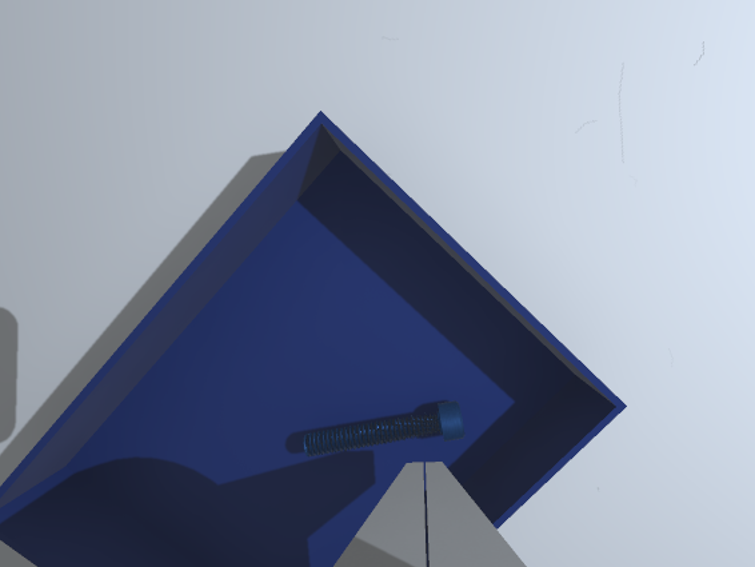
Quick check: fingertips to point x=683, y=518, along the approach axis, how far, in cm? 3.6 centimeters
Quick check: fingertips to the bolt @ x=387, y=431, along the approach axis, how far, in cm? 1.9 centimeters
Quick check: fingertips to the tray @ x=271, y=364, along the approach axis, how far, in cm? 2.9 centimeters
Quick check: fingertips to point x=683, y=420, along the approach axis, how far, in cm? 3.6 centimeters
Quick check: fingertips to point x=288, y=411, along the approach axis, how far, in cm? 2.9 centimeters
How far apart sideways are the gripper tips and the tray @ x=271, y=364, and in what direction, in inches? left 2.6 inches
